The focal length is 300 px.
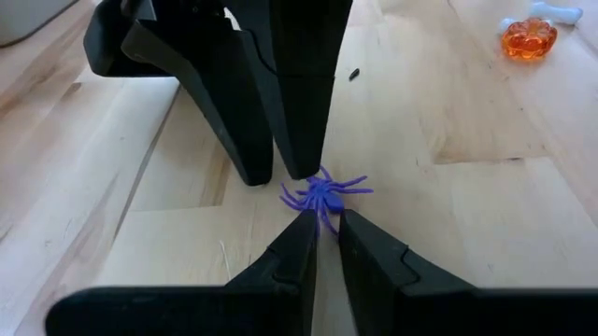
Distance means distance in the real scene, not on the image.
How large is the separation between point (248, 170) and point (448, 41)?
0.460 feet

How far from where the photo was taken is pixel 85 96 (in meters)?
0.196

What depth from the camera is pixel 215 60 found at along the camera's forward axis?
0.122 meters

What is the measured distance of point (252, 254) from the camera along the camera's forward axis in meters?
0.110

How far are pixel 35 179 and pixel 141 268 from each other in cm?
9.1

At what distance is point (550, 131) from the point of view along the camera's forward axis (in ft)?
0.406

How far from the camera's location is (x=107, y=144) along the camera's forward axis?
16.2 cm

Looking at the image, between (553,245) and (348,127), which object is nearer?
(553,245)

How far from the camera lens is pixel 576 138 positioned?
0.120 m

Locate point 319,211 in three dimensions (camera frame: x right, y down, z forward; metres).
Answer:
(0.007, 0.015, 0.116)

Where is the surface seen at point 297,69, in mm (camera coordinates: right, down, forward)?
(-1, -32, 95)

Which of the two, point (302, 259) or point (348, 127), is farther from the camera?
point (348, 127)

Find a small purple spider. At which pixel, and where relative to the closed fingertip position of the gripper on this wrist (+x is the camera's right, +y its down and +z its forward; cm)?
[322,195], offset (-0.2, -0.9, 0.9)

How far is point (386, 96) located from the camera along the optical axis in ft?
0.498

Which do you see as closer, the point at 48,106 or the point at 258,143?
the point at 258,143

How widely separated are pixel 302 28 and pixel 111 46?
101 mm

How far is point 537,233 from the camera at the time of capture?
0.325 feet

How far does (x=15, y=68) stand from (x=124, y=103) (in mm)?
137
